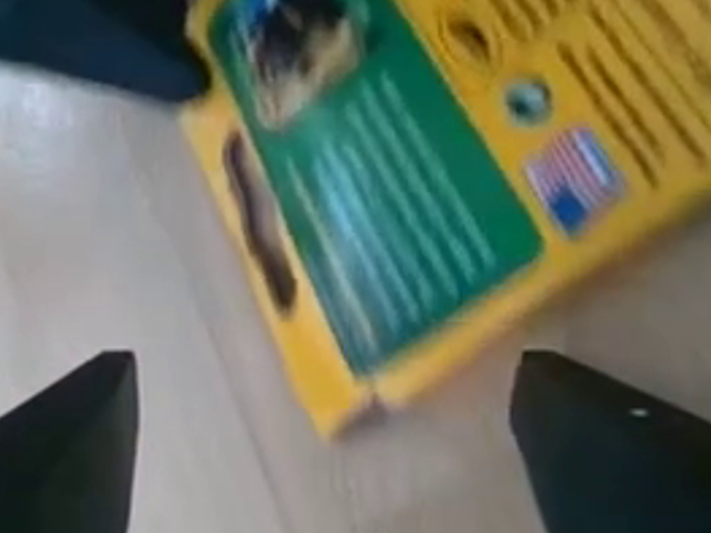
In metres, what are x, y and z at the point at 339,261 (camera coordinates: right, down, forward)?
(-0.003, -0.001, 0.122)

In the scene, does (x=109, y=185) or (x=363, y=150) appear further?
(x=109, y=185)

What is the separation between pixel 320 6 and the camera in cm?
12.3

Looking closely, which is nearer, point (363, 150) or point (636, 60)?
point (636, 60)

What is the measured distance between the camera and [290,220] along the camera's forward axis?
0.413 ft

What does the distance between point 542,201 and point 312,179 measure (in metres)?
0.034

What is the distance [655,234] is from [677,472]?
0.030 metres

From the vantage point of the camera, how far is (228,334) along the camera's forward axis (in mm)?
134

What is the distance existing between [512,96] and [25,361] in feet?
0.354

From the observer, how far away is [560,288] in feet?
0.343

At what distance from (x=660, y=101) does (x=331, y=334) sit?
51 millimetres

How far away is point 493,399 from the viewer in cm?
11.0

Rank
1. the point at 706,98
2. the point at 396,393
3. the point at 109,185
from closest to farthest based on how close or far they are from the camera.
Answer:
the point at 706,98 → the point at 396,393 → the point at 109,185

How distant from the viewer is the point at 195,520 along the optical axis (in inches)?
5.44

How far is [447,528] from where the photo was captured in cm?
11.3

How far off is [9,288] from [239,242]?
2.48 inches

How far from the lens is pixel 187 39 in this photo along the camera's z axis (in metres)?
0.137

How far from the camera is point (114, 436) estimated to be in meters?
0.085

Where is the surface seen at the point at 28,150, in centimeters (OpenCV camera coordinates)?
(-6.4, -2.3, 16.5)

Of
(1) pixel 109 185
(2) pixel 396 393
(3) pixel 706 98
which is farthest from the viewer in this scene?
(1) pixel 109 185

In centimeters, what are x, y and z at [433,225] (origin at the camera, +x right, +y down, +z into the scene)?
(0.9, -0.5, 11.3)

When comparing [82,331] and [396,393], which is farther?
[82,331]

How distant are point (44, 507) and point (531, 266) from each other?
0.062m
